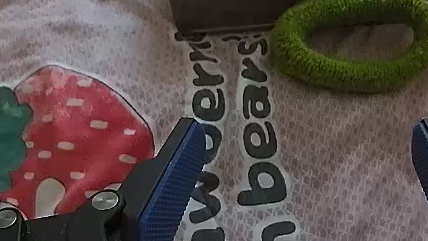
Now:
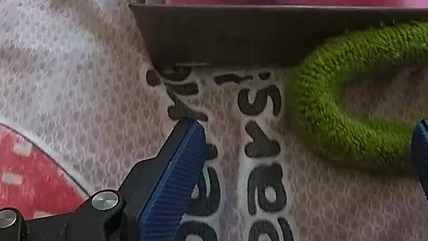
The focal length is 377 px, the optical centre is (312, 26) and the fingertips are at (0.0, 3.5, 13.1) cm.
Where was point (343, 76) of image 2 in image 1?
[307, 23]
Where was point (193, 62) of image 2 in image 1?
[206, 29]
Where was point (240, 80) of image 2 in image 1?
[240, 38]
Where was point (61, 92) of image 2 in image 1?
[113, 48]
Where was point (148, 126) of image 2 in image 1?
[176, 66]
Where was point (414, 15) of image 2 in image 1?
out of view
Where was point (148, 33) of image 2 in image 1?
[175, 10]
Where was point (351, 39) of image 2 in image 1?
[311, 0]
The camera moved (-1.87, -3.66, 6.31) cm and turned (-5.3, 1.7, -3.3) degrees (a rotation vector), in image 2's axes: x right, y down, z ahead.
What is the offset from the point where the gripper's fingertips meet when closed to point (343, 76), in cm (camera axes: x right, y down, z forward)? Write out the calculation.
Same point in image 1: (307, 23)
Lens distortion: small
Corrected for the turn = (307, 23) rotated by (5.3, -1.7, 3.3) degrees = (297, -13)
Parallax in y = -13 - 76 = -89 px
Pixels from centre = -13 - 26 = -39 px
Depth = (focal length × move down - pixels from centre × move ahead) / parallax = (377 × (-3.66) - (-39) × 6.31) / (-89) = (-1379.82 - (-246.09)) / (-89) = -1133.73 / (-89) = 12.7 cm
Right of the camera = (x - centre x) × depth / focal length = (343 - 312) × 12.7 / 377 = 1.0 cm
Down from the camera = (y - centre y) × depth / focal length = (76 - 26) × 12.7 / 377 = 1.7 cm
Offset = (right, down, depth) - fingertips = (1.0, 1.7, 12.7) - (0.0, 3.5, 13.1) = (1.0, -1.8, -0.4) cm
Between the fingers? no
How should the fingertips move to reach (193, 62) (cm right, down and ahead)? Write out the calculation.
Same point in image 1: (206, 29)
Lens distortion: small
Corrected for the turn = (206, 29) rotated by (5.3, -1.7, 3.3) degrees = (194, -13)
Parallax in y = -13 - 62 = -75 px
Pixels from centre = -13 - 26 = -39 px
Depth = (focal length × move down - pixels from centre × move ahead) / parallax = (377 × (-3.66) - (-39) × 6.31) / (-75) = (-1379.82 - (-246.09)) / (-75) = -1133.73 / (-75) = 15.1 cm
Right of the camera ≈ -5.0 cm
Down from the camera ≈ 1.5 cm
Offset = (right, down, depth) - fingertips = (-5.0, 1.5, 15.1) - (0.0, 3.5, 13.1) = (-5.0, -2.0, 2.0) cm
Between the fingers? no
